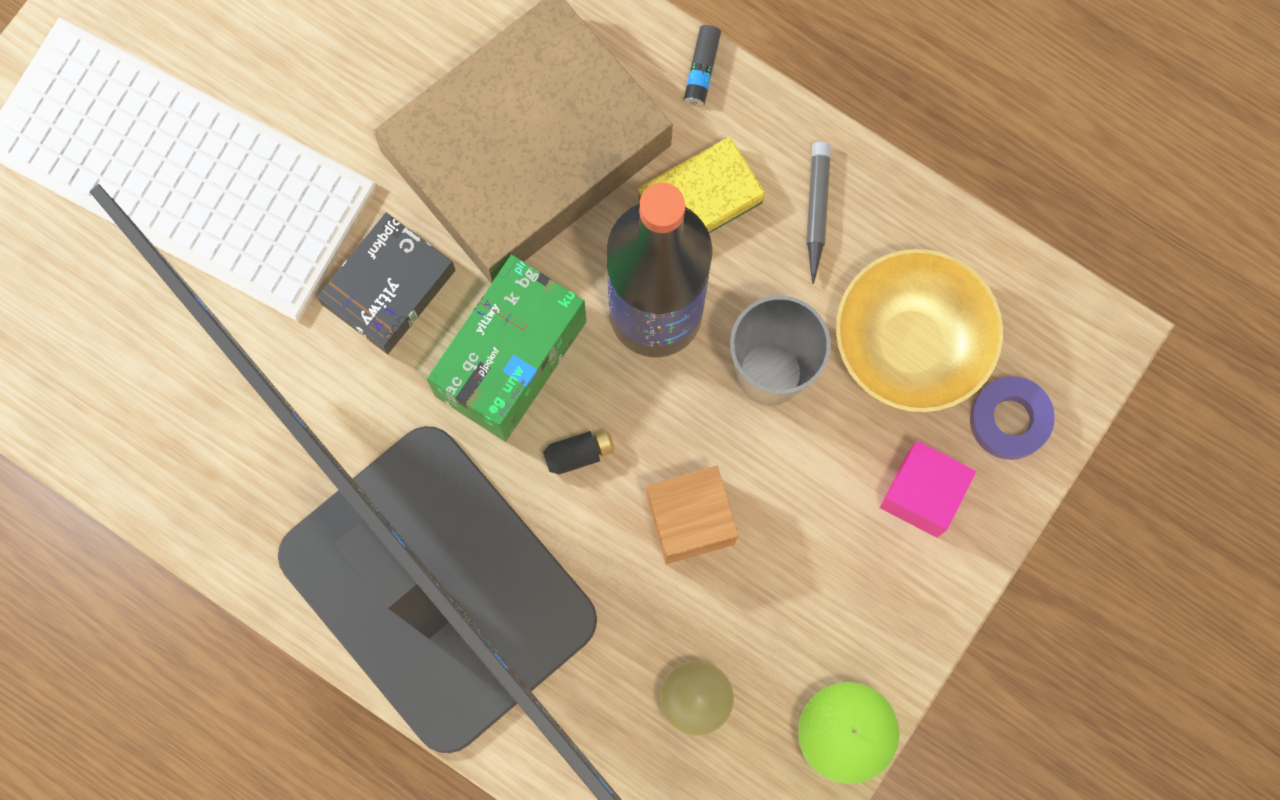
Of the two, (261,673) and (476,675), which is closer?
(476,675)

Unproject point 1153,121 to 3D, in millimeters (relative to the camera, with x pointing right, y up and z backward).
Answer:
(645, 350, -2482)

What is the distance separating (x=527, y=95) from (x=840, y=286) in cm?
29.6

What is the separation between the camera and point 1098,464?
239.7cm

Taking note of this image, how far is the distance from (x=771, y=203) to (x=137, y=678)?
3.679 ft

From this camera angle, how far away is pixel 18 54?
5.375 ft

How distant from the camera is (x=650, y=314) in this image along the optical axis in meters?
1.450

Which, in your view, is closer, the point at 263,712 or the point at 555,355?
the point at 555,355

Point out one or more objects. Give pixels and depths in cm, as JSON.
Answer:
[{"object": "bowl", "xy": [919, 330], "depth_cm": 159.4}, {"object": "sponge", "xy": [715, 184], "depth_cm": 159.5}]

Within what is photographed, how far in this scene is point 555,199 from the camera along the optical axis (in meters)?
1.560

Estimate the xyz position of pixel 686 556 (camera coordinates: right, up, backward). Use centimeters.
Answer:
(3.6, -12.2, -154.5)

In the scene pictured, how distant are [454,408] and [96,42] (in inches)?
16.83

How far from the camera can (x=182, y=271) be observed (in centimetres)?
160.4

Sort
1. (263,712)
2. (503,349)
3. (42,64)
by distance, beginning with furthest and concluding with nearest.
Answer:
1. (263,712)
2. (42,64)
3. (503,349)

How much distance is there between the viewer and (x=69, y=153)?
1.605 metres

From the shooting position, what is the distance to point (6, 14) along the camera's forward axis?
249.9 centimetres

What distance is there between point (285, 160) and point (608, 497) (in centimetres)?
38.0

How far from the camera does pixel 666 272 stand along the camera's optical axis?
138.3cm
